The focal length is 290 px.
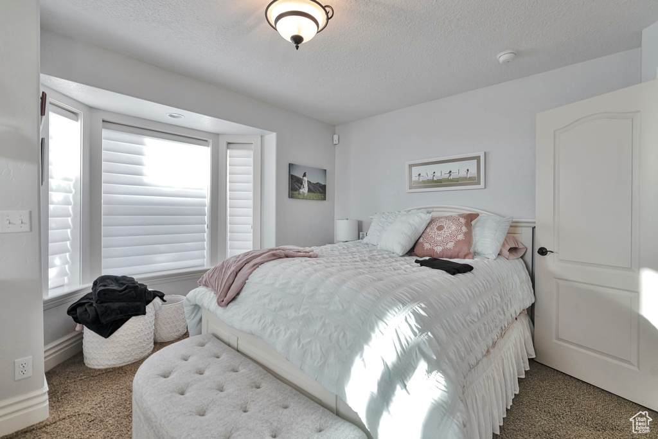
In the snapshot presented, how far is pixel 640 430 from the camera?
1.62 meters

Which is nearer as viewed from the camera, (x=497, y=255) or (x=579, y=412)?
(x=579, y=412)

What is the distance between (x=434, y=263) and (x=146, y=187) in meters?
2.92

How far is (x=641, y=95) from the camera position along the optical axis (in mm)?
1852

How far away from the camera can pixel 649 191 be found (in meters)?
1.82

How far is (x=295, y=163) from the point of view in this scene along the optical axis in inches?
150

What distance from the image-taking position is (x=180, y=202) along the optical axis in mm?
3271

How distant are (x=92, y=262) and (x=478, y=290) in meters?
3.19

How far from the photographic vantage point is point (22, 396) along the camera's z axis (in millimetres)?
1618

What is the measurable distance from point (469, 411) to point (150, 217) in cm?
320

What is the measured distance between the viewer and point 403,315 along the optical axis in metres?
1.17

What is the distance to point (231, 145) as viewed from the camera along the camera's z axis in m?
3.63

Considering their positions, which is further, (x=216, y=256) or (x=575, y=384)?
(x=216, y=256)

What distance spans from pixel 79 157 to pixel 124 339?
1.64 m

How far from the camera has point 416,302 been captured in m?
1.24

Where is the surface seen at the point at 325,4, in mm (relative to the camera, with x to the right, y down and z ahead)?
(-22, -1333, 1798)

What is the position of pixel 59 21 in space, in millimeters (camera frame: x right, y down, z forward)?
(-1832, -1345, 1973)

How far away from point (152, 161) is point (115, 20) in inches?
55.7

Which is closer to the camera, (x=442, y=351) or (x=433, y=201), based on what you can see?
(x=442, y=351)

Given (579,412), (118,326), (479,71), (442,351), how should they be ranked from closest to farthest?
1. (442,351)
2. (579,412)
3. (118,326)
4. (479,71)

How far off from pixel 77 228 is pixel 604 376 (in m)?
4.28

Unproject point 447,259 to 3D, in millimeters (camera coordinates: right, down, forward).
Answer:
(941, 316, 2305)

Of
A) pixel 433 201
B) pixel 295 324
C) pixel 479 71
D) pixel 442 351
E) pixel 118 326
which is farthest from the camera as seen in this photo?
pixel 433 201
